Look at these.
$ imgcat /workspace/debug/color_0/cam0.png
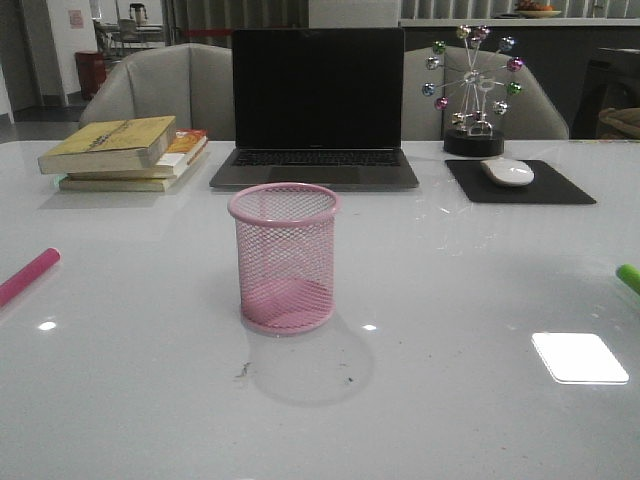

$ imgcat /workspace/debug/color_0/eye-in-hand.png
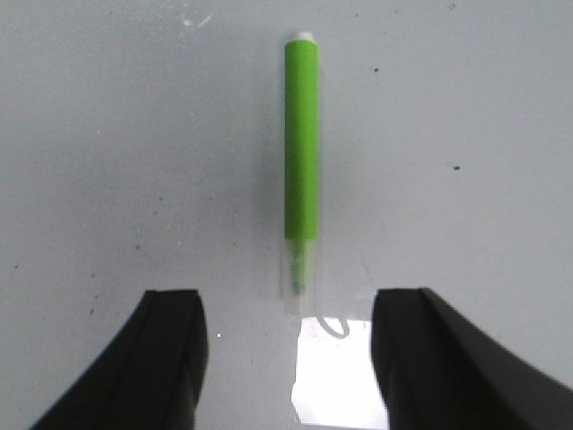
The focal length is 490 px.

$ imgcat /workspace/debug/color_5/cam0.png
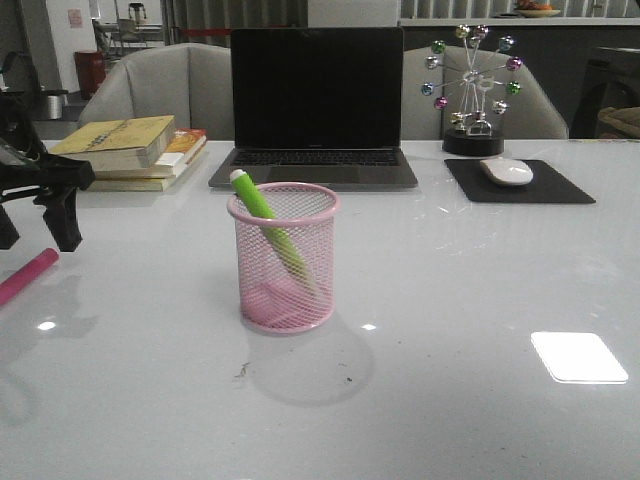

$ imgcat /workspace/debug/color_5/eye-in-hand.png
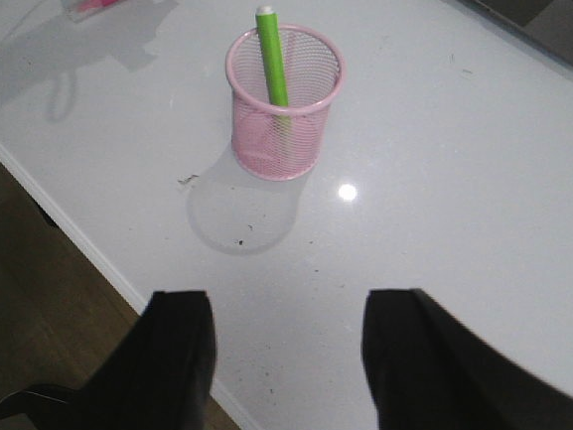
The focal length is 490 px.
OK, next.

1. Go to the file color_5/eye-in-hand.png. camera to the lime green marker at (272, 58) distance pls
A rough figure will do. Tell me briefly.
Maybe 373 mm.
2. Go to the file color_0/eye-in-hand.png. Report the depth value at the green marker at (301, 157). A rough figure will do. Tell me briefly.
242 mm or so.
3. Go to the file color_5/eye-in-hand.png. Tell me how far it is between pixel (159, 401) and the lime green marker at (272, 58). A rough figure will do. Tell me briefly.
Best guess: 329 mm.
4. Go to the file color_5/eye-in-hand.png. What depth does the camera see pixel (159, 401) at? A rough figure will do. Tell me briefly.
That's 81 mm.
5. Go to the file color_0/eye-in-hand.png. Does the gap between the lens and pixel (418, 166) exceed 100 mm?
Yep.
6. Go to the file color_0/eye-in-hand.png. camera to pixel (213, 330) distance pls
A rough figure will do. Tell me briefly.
Somewhere near 242 mm.
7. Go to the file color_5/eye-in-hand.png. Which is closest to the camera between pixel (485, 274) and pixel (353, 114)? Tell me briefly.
Pixel (485, 274), it seems.
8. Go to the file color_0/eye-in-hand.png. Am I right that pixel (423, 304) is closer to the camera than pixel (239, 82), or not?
Yep.
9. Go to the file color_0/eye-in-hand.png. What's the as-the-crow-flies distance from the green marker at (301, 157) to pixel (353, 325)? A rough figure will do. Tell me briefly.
I'd say 87 mm.
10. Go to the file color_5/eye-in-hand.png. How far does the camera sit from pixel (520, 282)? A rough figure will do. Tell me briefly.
407 mm.
